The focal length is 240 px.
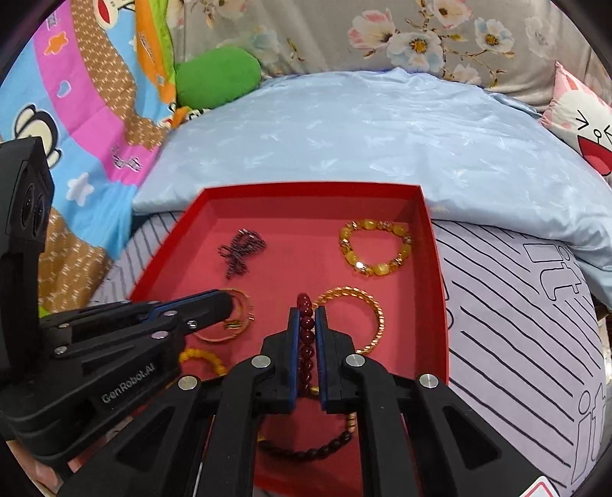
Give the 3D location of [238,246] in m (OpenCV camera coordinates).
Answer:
(-0.070, -0.011, 0.238)

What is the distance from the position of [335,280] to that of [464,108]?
601 mm

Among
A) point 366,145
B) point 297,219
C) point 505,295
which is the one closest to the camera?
point 505,295

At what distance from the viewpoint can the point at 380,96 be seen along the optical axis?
1.593ft

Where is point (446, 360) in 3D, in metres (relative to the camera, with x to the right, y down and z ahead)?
(0.072, 0.053, 0.099)

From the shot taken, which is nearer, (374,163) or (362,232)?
(362,232)

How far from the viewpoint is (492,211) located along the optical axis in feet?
0.629

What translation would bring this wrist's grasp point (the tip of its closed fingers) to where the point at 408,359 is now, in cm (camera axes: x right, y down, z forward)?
(7.1, 3.6, 1.8)

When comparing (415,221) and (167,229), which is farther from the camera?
(167,229)

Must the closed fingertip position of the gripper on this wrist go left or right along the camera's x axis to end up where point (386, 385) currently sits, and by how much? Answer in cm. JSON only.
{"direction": "right", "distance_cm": 2.4}

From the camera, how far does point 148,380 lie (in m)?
0.064

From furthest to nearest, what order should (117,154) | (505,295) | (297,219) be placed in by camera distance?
1. (117,154)
2. (297,219)
3. (505,295)

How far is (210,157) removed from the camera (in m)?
0.343

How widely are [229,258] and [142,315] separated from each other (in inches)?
5.26

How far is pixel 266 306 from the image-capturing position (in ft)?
0.647

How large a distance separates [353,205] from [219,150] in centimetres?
26.8

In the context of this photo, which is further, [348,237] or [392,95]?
[392,95]

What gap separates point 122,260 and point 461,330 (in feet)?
1.380

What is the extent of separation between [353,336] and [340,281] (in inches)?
2.02

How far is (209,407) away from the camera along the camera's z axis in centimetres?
6.2

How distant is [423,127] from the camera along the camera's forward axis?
32.6cm

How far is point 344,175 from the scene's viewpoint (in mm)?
253

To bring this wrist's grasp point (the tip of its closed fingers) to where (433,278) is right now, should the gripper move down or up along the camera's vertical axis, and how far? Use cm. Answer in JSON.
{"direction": "up", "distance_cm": 2.2}

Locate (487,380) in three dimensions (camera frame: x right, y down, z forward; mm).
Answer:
(134, 92, 120)

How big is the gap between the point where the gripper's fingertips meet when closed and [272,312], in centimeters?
7.1

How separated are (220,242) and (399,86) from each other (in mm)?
713

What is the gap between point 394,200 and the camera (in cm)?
21.5
